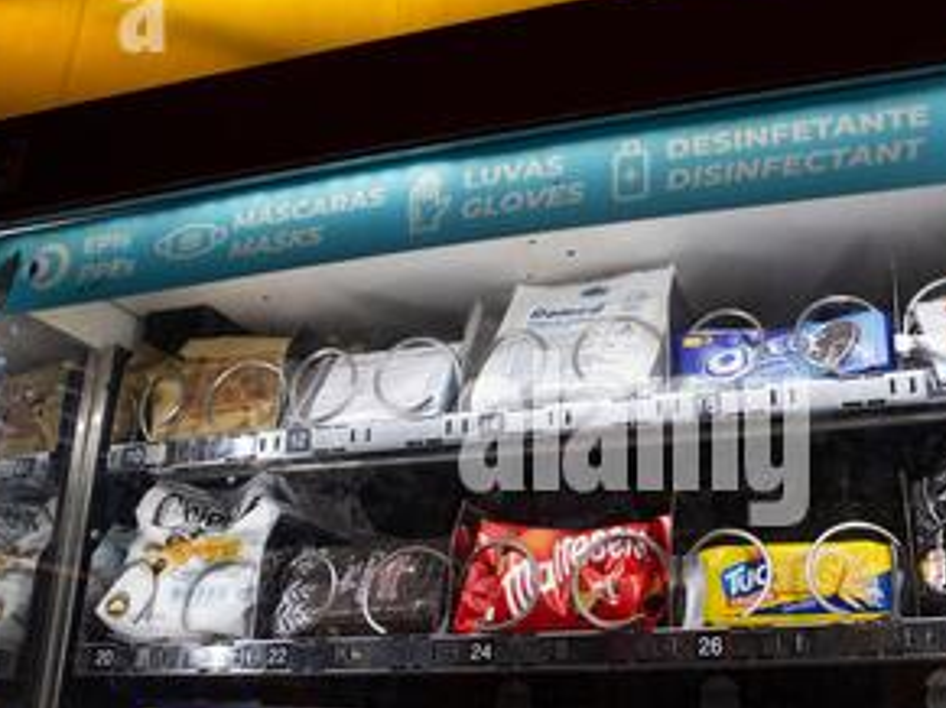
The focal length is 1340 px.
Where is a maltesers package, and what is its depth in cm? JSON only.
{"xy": [554, 569], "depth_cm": 79.4}
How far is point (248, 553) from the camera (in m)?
0.851
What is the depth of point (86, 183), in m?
0.685
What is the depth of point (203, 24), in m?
0.773
